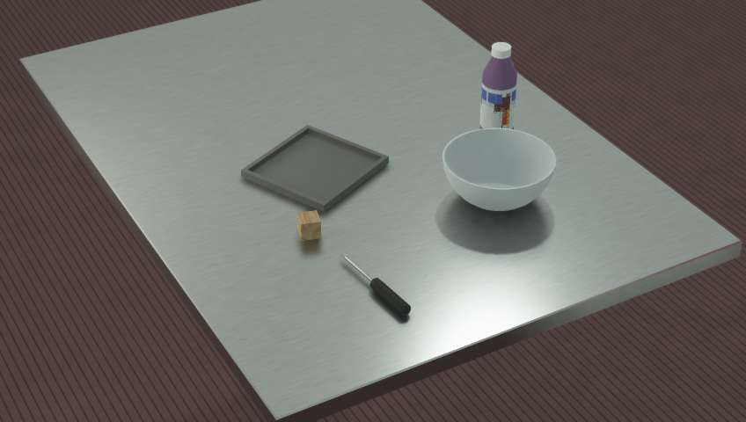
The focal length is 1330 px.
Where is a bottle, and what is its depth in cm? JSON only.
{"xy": [499, 90], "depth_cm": 205.0}
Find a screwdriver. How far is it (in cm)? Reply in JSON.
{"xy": [383, 290], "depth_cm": 176.6}
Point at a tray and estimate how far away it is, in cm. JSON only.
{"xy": [315, 167], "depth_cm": 203.5}
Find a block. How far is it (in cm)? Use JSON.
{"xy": [309, 225], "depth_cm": 187.2}
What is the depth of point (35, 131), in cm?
369.8
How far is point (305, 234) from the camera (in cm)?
187.9
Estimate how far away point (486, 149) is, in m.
2.011
